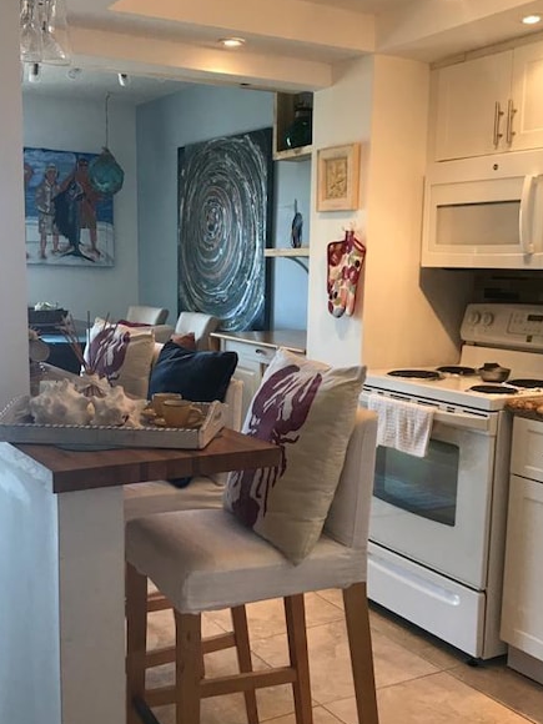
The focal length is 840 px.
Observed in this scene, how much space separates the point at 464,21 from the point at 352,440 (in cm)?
175

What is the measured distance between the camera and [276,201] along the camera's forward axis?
473 cm

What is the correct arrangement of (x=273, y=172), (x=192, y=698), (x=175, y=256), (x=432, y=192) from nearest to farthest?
(x=192, y=698)
(x=432, y=192)
(x=273, y=172)
(x=175, y=256)

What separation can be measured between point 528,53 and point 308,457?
1.96 meters

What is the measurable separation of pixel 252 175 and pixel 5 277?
3230 millimetres

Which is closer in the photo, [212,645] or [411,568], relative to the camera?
[212,645]

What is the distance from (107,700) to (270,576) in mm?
420

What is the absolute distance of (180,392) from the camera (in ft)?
7.62

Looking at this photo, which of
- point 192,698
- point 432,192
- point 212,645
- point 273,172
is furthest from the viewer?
point 273,172

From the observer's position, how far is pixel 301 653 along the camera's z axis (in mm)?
2127

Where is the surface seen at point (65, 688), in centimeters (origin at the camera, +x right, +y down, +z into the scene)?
(-37, 59, 147)

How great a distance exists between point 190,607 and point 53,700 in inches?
12.4

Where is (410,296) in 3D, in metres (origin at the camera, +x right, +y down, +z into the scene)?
(0.56, -0.26, 3.46)

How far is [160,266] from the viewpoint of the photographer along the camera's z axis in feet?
20.1

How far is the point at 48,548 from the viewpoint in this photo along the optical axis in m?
1.48

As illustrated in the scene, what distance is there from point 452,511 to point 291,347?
46.9 inches

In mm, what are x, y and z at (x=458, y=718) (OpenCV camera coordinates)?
(565, 1075, 2495)

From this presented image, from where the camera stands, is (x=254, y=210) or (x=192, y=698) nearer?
(x=192, y=698)

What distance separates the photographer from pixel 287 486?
177 cm

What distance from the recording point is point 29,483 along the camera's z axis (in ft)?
5.12

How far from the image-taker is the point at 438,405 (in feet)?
9.47

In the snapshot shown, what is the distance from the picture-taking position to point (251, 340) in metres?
4.06

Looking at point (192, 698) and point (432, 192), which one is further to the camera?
point (432, 192)
